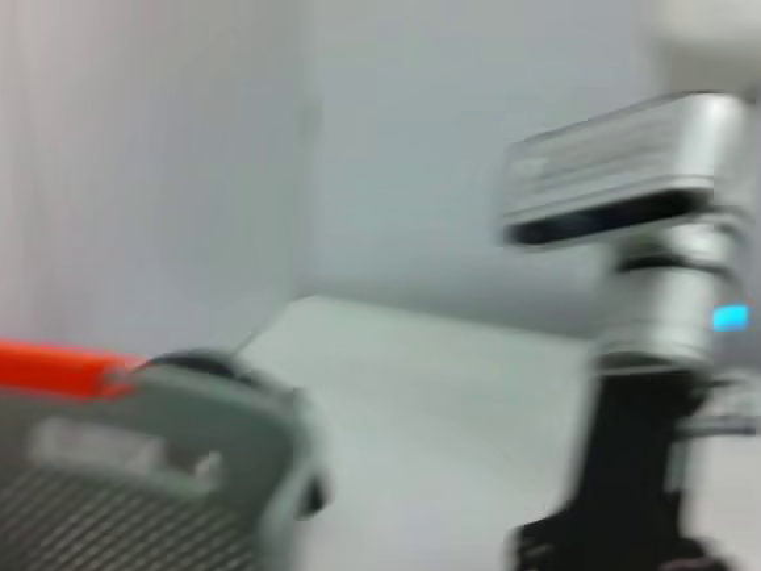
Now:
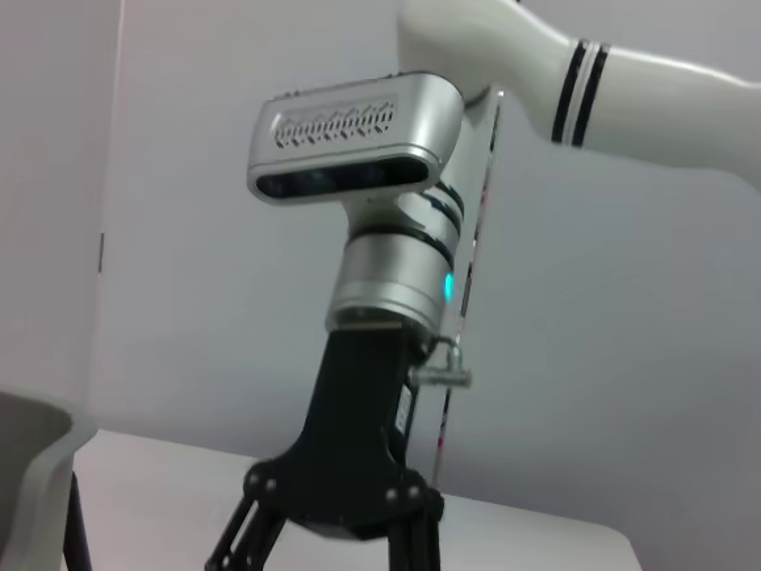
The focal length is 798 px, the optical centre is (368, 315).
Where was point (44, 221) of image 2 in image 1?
[251, 116]
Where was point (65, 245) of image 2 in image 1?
[273, 133]
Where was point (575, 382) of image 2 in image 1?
out of view
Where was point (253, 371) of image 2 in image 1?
[464, 237]
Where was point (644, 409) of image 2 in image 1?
out of view
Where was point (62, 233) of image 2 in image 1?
[269, 122]
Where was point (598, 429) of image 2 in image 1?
out of view
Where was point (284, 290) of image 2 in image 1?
[493, 153]
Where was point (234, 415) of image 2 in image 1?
[449, 280]
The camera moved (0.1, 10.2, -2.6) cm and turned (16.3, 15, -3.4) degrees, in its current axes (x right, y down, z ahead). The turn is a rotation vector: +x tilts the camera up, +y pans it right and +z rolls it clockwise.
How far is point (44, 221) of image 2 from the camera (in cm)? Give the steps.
Match in image 1: (251, 116)
Lens distortion: small
Without the rotation = (251, 116) rotated by (-16.3, -15, 3.4) degrees = (36, 329)
Parallax in y = 329 − 221 = 108 px
Pixels from centre = 329 − 315 = 14 px
Depth = (focal length × move down − pixels from centre × move ahead) / parallax = (798 × 10.2 − 14 × (-2.6)) / 108 = (8139.6 − (-36.4)) / 108 = 8176 / 108 = 75.7 cm
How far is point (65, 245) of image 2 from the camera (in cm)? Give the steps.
Match in image 1: (273, 133)
Lens distortion: small
Without the rotation = (273, 133) rotated by (-16.3, -15, 3.4) degrees = (58, 348)
Parallax in y = 348 − 245 = 103 px
Pixels from centre = 348 − 315 = 33 px
Depth = (focal length × move down − pixels from centre × move ahead) / parallax = (798 × 10.2 − 33 × (-2.6)) / 103 = (8139.6 − (-85.8)) / 103 = 8225.4 / 103 = 79.9 cm
